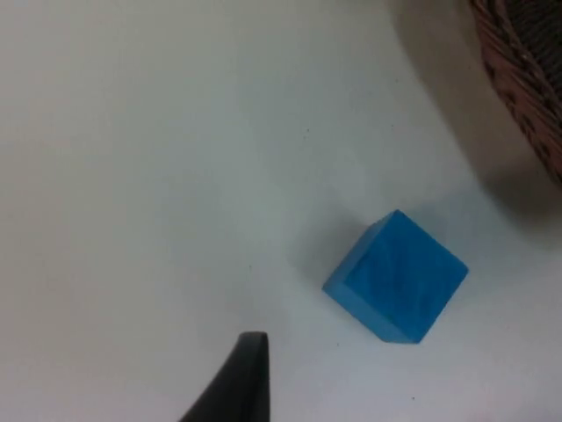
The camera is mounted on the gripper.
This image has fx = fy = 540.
1. which one is more distant the blue solid cube at pixel (398, 276) or the surface at (175, 84)
Tell me briefly.
I think the surface at (175, 84).
2. What is the Euclidean distance between the surface at (470, 351) and the blue solid cube at pixel (398, 276) (cm)? Tell me briefly.
They're about 8.6cm apart.
3. From the surface at (383, 289), how far is the surface at (377, 322) (cm)? Tell me briefly.
Somewhere around 2.3cm.
4. Assess if the surface at (470, 351) is at a larger distance from the camera than the surface at (254, 383).
Yep
5. Give me the depth of the surface at (383, 289). [cm] Tell me briefly.
27.4cm or so.
6. depth from camera for the surface at (377, 322)
[cm] Tell me briefly.
It's 28.7cm away.
7. I want to know how far the surface at (414, 374) is from the camera. [cm] Tell me briefly.
Close to 31.6cm.
8. depth from camera for the surface at (535, 368)
[cm] Tell me briefly.
It's 32.7cm away.
